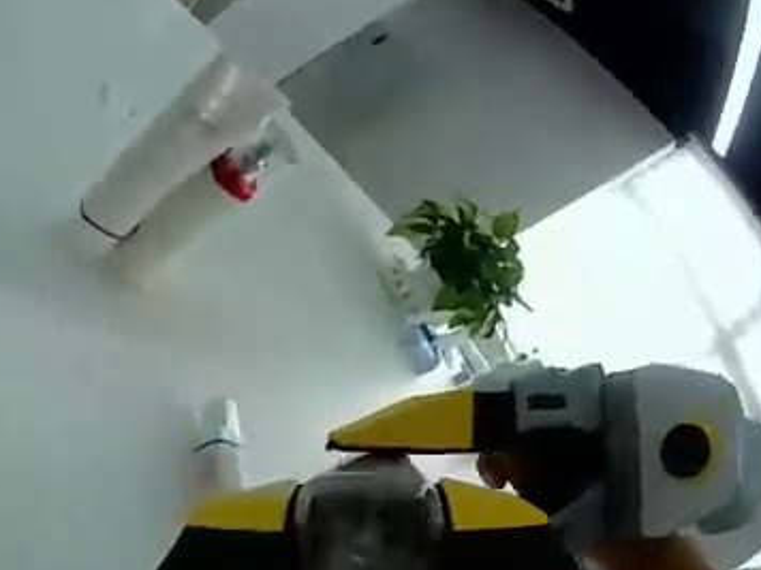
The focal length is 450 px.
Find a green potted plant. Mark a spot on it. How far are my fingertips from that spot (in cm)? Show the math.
Where the fingertips would meet: at (353, 450), depth ~ 12.4 cm
Green potted plant: at (467, 244), depth ~ 106.2 cm
Ahead = object depth - fingertip depth = 106.2 - 12.4 = 93.8 cm
Right of the fingertips ~ 25.4 cm
Down from the fingertips ~ -12.9 cm
Straight-line distance = sqrt(ahead**2 + right**2 + down**2) = sqrt(93.8**2 + 25.4**2 + (-12.9)**2) = 98.0 cm
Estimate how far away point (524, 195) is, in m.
2.52
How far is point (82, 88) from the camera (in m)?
0.37
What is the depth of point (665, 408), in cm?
14.2
